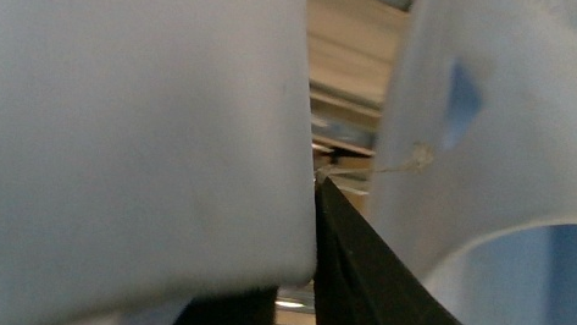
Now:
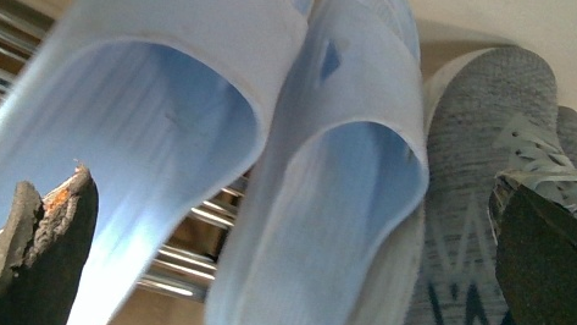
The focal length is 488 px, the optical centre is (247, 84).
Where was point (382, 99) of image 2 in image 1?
out of view
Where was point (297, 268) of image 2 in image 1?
out of view
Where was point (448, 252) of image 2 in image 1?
out of view
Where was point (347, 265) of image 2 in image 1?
out of view
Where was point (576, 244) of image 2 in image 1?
on the gripper
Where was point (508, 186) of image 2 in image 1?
on the gripper
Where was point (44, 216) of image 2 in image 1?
on the gripper
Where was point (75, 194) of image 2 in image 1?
on the gripper
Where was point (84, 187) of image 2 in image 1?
on the gripper
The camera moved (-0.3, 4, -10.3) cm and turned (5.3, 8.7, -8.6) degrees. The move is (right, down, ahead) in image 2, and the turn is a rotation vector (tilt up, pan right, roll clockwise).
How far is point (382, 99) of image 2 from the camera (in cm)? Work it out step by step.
Same point in image 1: out of view, so can't triangulate
Estimated depth ≈ 24.1 cm
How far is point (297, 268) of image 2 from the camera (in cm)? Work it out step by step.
Same point in image 1: out of view, so can't triangulate
Estimated depth ≈ 25.4 cm
